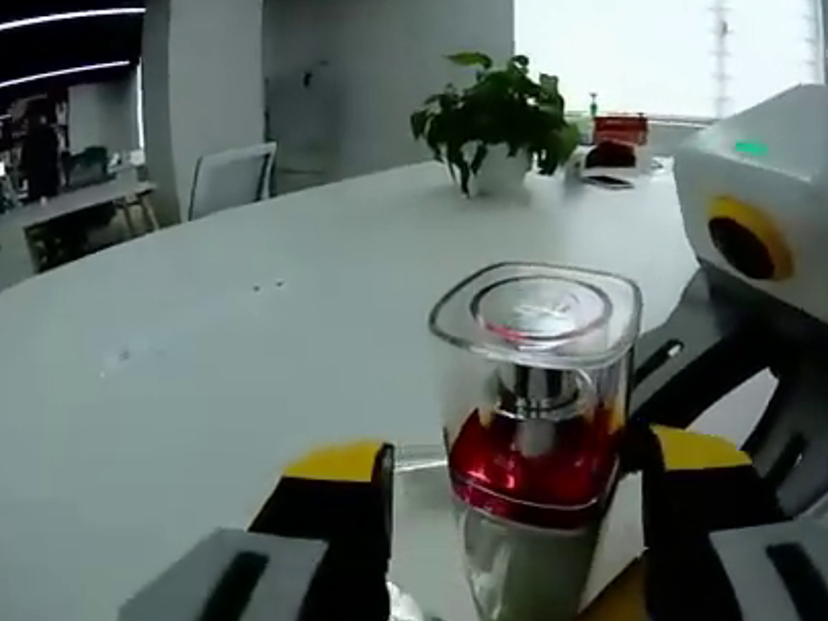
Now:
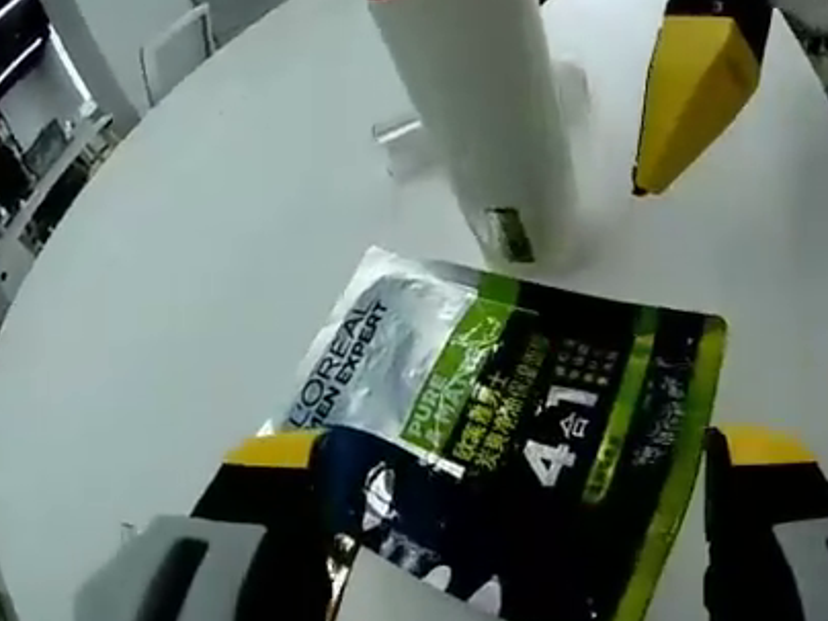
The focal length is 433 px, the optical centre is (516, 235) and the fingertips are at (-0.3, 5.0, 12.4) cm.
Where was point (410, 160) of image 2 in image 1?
[429, 493]
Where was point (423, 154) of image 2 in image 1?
[441, 493]
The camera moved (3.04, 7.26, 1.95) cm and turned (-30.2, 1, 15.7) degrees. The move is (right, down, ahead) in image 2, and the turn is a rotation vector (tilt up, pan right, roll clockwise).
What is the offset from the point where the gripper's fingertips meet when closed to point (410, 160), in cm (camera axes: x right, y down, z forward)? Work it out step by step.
In image 1: (429, 493)
Lens distortion: too large to triangulate
Depth ≈ 23.7 cm
Right of the camera ≈ -6.0 cm
Down from the camera ≈ -4.2 cm
Offset = (right, down, depth) - fingertips = (-6.0, -4.2, 23.7) - (-0.3, 5.0, 12.4) = (-5.7, -9.2, 11.3) cm
Would the fingertips close on that exact spot? no
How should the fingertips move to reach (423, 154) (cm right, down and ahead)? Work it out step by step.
In image 1: (441, 493)
Lens distortion: too large to triangulate
Depth ≈ 23.6 cm
Right of the camera ≈ -5.2 cm
Down from the camera ≈ -4.5 cm
Offset = (right, down, depth) - fingertips = (-5.2, -4.5, 23.6) - (-0.3, 5.0, 12.4) = (-4.9, -9.5, 11.2) cm
Would the fingertips close on that exact spot? no
